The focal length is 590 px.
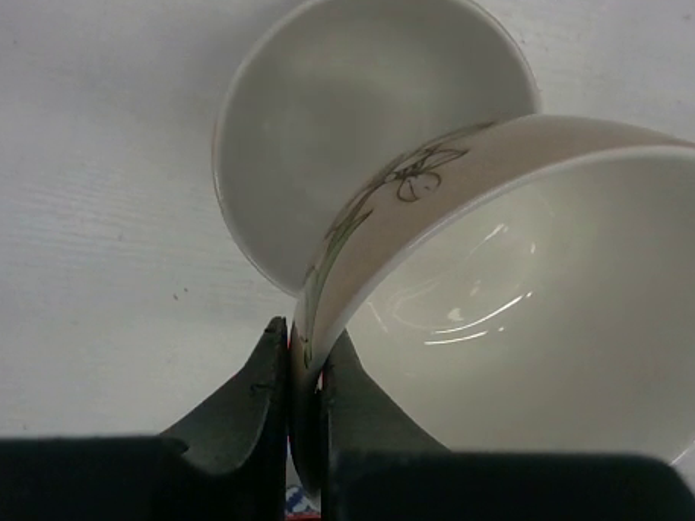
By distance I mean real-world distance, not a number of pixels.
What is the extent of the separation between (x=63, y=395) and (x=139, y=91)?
0.491ft

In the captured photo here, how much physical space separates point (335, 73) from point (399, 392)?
140mm

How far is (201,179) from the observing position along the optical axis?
0.256m

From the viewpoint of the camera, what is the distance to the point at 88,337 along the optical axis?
273mm

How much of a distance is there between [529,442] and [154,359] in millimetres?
182

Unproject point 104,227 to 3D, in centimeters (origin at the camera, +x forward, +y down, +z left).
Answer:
(25.5, -1.4, 10.6)

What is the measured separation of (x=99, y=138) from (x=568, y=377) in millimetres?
199

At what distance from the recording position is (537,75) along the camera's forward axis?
26.8cm

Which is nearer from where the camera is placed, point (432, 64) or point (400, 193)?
point (400, 193)

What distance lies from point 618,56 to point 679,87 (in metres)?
0.038

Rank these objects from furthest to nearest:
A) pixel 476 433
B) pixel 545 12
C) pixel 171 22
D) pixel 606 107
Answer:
1. pixel 606 107
2. pixel 545 12
3. pixel 171 22
4. pixel 476 433

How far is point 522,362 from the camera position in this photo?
18.5 centimetres

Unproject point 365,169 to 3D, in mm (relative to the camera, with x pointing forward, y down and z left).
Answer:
(268, -41, -8)

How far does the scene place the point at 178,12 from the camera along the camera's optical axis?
0.230 metres

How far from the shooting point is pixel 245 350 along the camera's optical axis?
291 mm

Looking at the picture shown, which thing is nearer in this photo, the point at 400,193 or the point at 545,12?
the point at 400,193

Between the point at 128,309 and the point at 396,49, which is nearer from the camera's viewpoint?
the point at 396,49

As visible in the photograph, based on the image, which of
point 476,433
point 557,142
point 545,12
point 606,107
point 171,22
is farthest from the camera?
point 606,107

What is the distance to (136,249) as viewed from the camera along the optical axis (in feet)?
0.860

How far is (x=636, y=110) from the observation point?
0.284m

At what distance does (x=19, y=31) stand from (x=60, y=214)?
73 millimetres

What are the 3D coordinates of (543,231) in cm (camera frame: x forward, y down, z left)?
(17.7, -0.9, -5.8)

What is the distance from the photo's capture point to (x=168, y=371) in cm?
28.7
